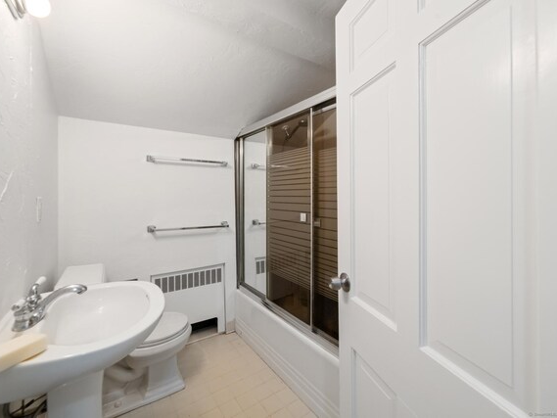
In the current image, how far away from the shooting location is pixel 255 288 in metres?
2.12

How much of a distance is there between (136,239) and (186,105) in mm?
1097

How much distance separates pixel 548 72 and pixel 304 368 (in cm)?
160

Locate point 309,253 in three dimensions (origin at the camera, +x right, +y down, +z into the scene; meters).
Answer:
(0.21, 0.30, 1.61)

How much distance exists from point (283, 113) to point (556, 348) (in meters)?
1.68

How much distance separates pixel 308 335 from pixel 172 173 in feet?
5.20

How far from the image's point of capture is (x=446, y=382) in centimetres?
50

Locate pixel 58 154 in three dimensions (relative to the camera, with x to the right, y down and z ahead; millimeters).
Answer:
(-1475, -366, 1508)

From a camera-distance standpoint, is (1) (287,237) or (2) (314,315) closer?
(2) (314,315)

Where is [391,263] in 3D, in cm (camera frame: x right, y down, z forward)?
(30, 15, 66)

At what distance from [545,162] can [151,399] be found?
6.50 ft

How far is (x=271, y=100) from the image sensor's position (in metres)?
1.88

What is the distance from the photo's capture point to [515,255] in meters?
0.40

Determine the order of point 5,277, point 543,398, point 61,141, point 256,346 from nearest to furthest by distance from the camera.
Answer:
point 543,398 < point 5,277 < point 61,141 < point 256,346

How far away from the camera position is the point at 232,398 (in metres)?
1.43

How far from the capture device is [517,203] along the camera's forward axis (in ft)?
1.31

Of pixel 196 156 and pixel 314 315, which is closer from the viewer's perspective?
pixel 314 315

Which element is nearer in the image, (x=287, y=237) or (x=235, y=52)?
(x=235, y=52)

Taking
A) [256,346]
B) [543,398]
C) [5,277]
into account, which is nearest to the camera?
[543,398]

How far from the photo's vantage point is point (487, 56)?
1.45 ft

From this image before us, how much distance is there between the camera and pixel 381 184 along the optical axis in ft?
2.27

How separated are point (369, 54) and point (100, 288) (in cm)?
136

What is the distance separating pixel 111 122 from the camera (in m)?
1.69
